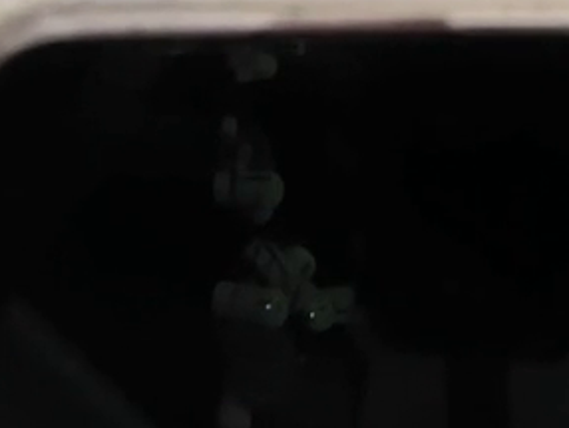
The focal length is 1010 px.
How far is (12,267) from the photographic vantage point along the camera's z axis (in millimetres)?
87

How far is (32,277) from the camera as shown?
0.285 feet

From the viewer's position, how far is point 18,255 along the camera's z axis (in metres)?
0.087

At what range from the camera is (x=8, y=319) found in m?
0.088
